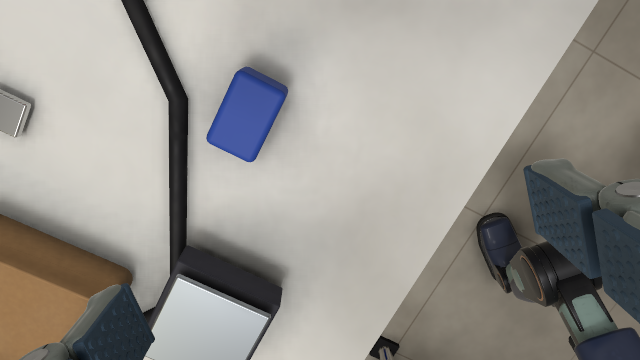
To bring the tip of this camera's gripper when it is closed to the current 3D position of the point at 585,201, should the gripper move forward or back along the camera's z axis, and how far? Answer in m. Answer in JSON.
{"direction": "back", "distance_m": 0.042}

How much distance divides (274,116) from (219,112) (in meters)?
0.040

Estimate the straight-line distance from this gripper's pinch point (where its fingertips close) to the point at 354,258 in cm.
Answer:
27.1

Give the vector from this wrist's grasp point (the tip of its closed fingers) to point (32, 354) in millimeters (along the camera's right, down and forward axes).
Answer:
(-84, 23, -30)

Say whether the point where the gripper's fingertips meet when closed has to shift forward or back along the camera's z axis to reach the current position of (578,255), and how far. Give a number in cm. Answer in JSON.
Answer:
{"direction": "back", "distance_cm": 3.4}

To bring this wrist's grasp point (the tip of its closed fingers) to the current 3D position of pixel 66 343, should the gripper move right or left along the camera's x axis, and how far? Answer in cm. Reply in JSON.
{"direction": "left", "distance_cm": 7.6}

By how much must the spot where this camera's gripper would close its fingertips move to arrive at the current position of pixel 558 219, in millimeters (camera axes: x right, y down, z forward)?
(67, -15, -26)

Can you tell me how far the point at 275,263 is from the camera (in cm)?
43.7

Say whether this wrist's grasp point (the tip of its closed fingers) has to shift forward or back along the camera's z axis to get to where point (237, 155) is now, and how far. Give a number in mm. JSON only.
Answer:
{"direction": "forward", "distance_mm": 196}

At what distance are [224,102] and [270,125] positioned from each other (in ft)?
0.120

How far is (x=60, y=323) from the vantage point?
1.485 feet

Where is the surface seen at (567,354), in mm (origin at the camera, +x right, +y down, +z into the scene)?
(681, 480, 1361)

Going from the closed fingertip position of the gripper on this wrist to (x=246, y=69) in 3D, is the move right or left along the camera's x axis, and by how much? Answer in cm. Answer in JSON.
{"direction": "left", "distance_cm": 5.7}

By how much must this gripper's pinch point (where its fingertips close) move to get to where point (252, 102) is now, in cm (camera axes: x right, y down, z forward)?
(-5.1, -8.2, 18.4)

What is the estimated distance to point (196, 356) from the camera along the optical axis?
398 mm

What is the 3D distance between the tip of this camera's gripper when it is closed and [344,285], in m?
0.283

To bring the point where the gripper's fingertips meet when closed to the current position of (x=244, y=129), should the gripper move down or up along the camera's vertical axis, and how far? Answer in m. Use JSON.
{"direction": "up", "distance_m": 0.063}

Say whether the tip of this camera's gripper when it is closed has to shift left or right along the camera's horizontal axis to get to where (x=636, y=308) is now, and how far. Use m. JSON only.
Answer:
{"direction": "right", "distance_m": 0.070}

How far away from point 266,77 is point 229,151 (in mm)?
63

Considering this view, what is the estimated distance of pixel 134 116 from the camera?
1.304ft
